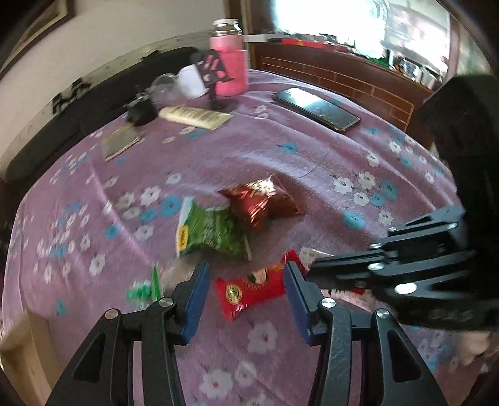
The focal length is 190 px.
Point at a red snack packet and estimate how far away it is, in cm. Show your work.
Location: (260, 199)
Opposite edges: (233, 212), (287, 192)
Apparent span = √((287 - 233)² + (212 - 192)²) = 58 px
Real span ≈ 5.1 cm
Distance = focal length × real span / apparent span = 190 × 5.1 / 58 = 16.7 cm
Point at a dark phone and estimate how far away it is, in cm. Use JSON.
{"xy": [314, 107], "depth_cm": 28.1}
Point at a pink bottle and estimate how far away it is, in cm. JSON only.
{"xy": [234, 56], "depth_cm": 28.2}
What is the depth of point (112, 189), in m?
0.215
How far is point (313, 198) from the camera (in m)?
0.182
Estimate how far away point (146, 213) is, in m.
0.187
